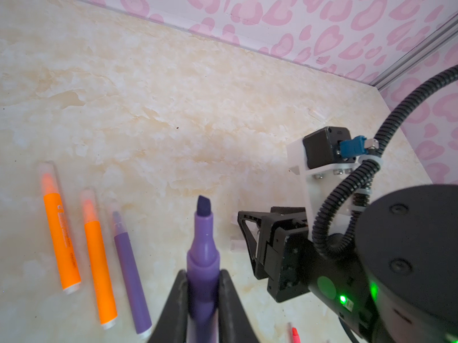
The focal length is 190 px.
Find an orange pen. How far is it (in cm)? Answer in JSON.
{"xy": [70, 279], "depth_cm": 18.6}
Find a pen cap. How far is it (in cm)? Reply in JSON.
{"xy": [87, 195], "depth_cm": 22.9}
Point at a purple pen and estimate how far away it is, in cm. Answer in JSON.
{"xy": [202, 257], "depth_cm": 8.0}
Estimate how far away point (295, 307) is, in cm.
25.7
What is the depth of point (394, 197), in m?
0.094
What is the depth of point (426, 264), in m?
0.072
